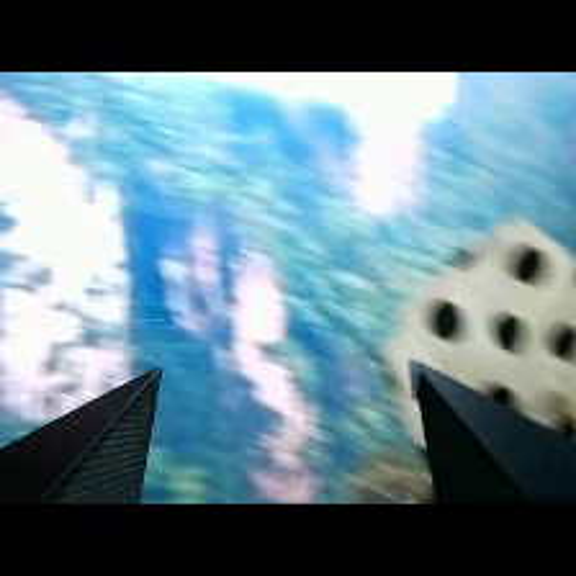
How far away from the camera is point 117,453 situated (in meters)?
0.115
